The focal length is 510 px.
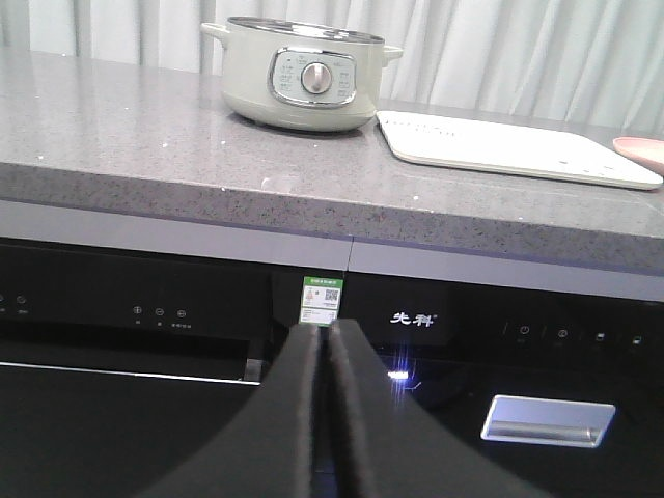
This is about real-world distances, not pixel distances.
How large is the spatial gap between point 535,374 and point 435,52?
71.3cm

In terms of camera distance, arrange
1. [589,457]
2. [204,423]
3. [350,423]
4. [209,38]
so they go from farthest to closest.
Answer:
[209,38]
[589,457]
[204,423]
[350,423]

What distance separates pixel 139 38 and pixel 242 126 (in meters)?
0.493

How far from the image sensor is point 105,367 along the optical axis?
1.943ft

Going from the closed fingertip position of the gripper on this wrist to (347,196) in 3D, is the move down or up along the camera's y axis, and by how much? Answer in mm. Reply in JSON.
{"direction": "up", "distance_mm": 63}

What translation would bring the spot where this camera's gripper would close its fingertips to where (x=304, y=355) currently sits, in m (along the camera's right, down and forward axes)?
(-0.003, -0.006, -0.022)

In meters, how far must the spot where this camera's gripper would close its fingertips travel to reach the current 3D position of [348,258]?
0.448

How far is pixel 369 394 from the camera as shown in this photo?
0.084 m

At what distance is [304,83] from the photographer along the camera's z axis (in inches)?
26.71

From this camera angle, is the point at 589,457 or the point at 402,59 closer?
the point at 589,457

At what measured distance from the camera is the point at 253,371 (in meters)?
0.612

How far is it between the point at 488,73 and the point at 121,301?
89.4 centimetres

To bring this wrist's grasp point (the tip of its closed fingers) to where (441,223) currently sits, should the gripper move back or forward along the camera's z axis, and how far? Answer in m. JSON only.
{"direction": "forward", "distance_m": 0.418}

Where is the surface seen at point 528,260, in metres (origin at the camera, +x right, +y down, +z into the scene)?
(0.229, 0.037, 0.566)

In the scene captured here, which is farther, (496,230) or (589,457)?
(589,457)

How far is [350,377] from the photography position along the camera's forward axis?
0.090m

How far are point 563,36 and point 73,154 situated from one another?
100.0cm

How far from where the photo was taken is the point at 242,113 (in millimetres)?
742

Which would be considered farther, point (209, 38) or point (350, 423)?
point (209, 38)

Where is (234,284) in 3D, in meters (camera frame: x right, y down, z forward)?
(-0.095, 0.065, 0.579)

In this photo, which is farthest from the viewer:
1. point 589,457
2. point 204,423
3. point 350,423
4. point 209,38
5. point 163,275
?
point 209,38

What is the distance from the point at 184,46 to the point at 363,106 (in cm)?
51.6

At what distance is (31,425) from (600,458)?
29.27 inches

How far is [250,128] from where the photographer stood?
0.737 meters

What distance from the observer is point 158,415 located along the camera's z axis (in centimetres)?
63.9

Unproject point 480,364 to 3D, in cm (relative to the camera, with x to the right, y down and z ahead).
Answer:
(19.8, 16.9, 63.5)

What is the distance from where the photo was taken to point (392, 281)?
583mm
